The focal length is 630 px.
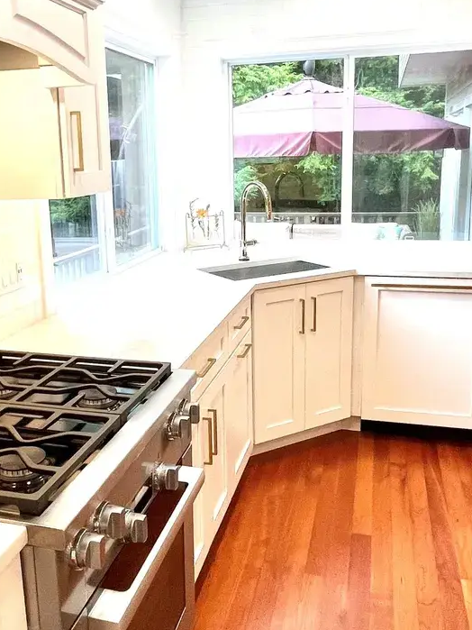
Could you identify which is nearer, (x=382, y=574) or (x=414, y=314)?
(x=382, y=574)

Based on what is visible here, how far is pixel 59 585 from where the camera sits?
3.37 ft

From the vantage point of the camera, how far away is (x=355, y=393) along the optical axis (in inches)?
134

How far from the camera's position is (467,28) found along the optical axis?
3.38m

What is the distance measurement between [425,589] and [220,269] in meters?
1.74

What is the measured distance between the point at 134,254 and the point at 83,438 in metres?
2.26

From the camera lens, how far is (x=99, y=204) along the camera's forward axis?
286 cm

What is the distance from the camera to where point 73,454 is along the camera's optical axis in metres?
1.17

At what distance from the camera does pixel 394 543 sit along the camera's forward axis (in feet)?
8.31

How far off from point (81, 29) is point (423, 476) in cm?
245

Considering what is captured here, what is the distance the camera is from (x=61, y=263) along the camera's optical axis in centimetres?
262

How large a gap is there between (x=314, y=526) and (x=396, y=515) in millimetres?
362

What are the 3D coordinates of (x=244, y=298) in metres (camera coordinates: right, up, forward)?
(0.02, 0.08, 2.64)

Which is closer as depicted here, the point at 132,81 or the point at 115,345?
the point at 115,345

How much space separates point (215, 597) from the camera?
2.21 m

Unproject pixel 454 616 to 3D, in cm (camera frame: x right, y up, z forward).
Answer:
(69, -96, 215)

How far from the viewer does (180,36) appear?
3677mm

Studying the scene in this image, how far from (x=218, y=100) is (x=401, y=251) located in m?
1.39

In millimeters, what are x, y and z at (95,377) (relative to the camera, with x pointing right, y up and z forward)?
(-356, -150, 1565)

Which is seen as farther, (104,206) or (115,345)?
(104,206)

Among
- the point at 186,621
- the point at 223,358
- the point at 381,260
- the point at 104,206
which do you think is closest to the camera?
the point at 186,621

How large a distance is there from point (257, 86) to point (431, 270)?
1.59m

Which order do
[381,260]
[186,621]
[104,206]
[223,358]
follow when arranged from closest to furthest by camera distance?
1. [186,621]
2. [223,358]
3. [104,206]
4. [381,260]
